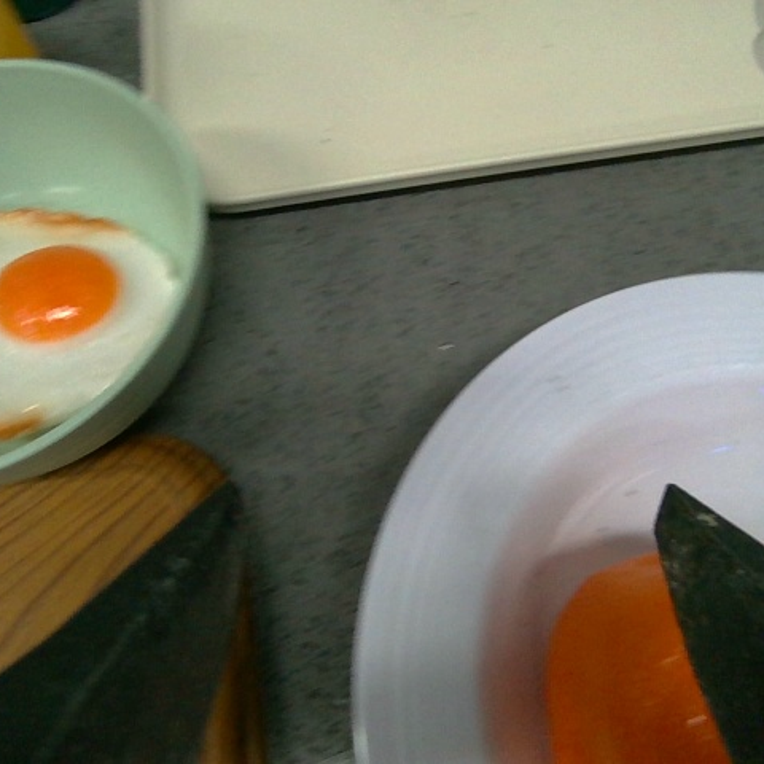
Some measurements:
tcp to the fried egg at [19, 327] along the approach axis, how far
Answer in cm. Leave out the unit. 9.7
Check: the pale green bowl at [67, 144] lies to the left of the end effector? yes
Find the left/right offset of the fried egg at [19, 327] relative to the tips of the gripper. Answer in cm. left by 12.1
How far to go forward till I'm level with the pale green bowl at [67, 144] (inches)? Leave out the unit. 5.5
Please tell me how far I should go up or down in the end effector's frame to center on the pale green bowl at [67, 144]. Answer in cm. up by 3.4
